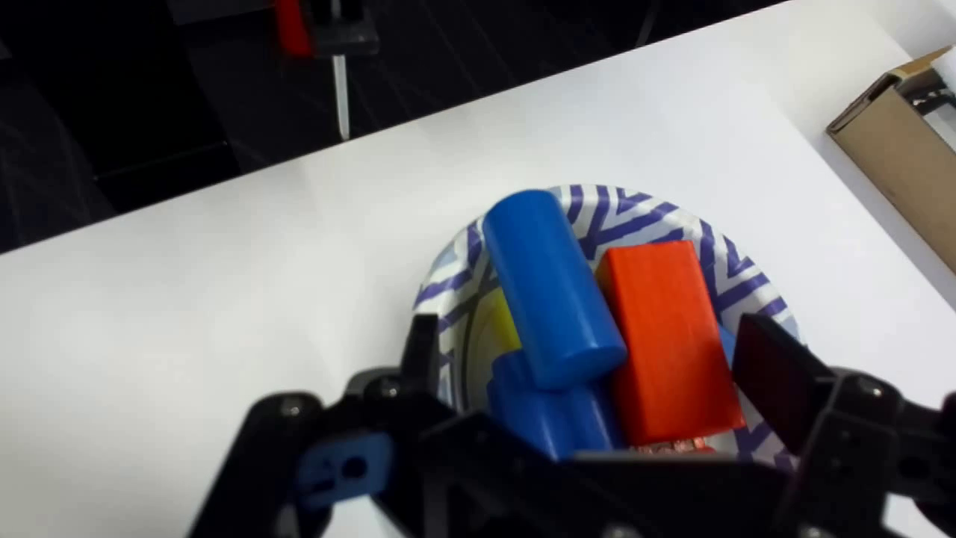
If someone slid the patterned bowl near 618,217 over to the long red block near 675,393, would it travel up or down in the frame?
Down
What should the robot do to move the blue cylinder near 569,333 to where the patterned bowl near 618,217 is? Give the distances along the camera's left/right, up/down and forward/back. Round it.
3 centimetres right, 4 centimetres up and 6 centimetres forward
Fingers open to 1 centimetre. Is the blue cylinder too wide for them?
Yep
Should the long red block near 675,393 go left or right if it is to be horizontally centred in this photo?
Left
